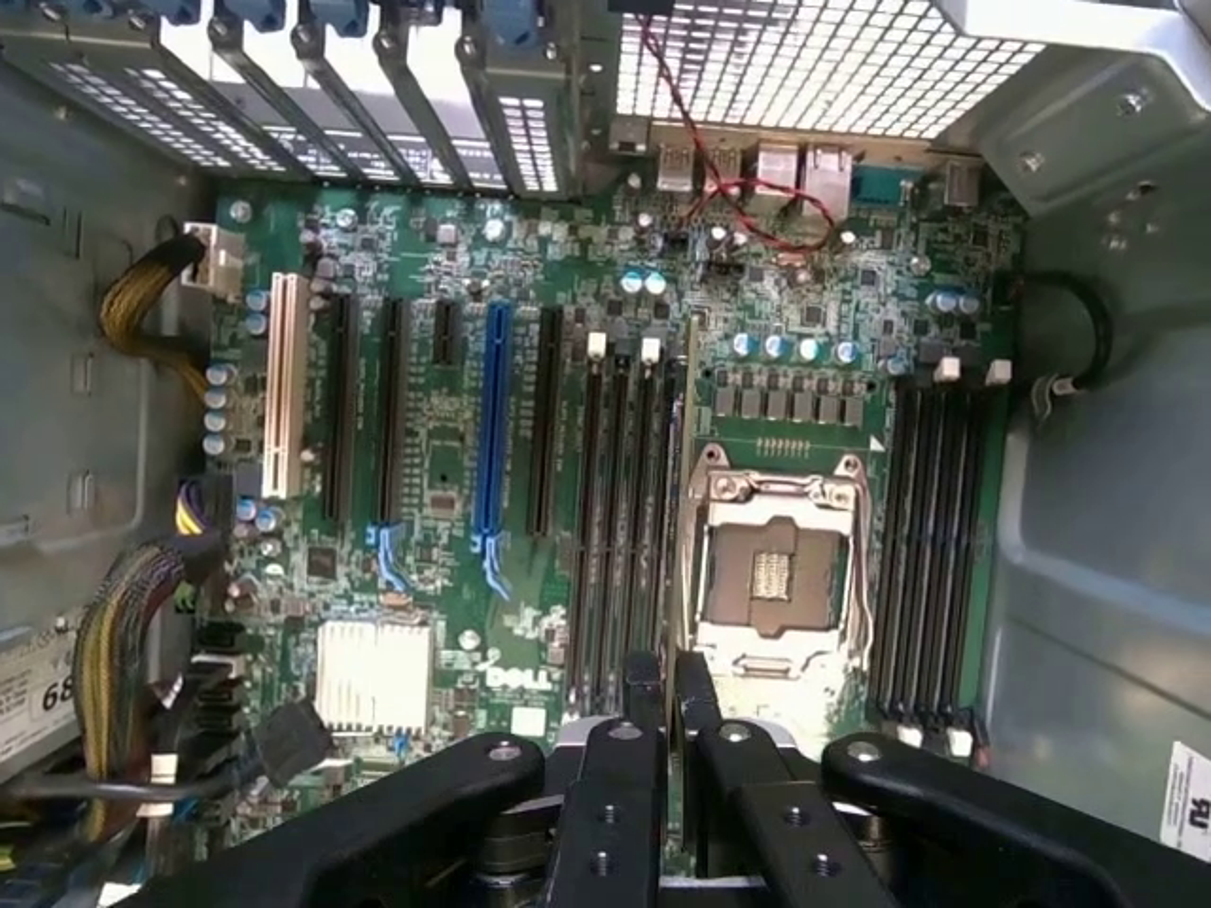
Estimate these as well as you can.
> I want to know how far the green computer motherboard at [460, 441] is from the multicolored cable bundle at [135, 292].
About 4.7 inches.
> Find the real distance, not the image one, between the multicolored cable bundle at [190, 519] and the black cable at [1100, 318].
I'd say 12.5 inches.
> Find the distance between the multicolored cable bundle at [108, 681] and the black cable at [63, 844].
Estimated: 2.9 inches.
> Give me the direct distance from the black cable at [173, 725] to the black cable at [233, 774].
That's roughly 1.9 inches.
